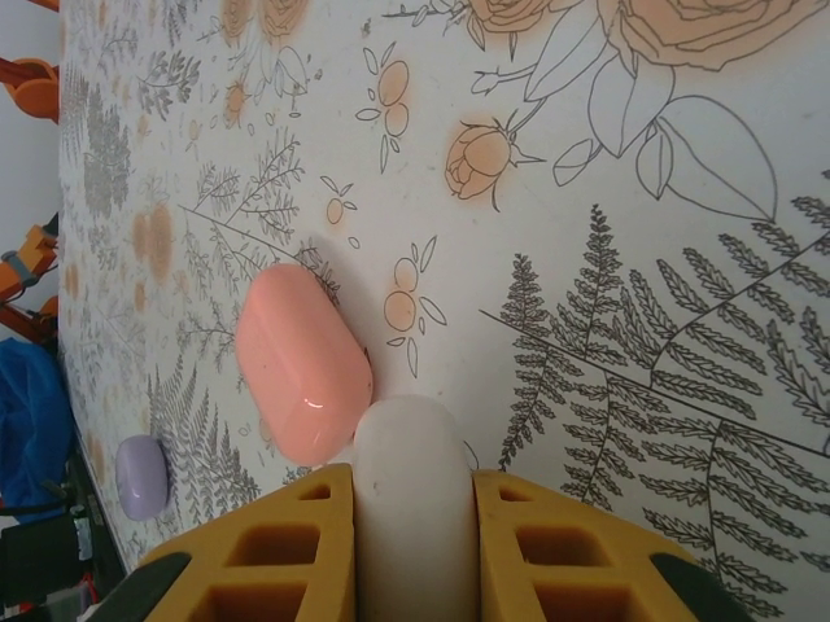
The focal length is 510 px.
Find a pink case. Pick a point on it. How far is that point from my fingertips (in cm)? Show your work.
Where the fingertips would meet: at (419, 496), depth ≈ 9.4 cm
Pink case: at (304, 366), depth ≈ 13.8 cm
Ahead = object depth - fingertip depth = 13.8 - 9.4 = 4.4 cm
Right of the fingertips ≈ -3.1 cm
Down from the fingertips ≈ -1.9 cm
Distance = √(ahead² + right² + down²) = √(4.4² + (-3.1)² + (-1.9)²) = 5.7 cm
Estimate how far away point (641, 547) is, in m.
0.065
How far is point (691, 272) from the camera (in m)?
0.084
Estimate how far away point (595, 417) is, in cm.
9.8
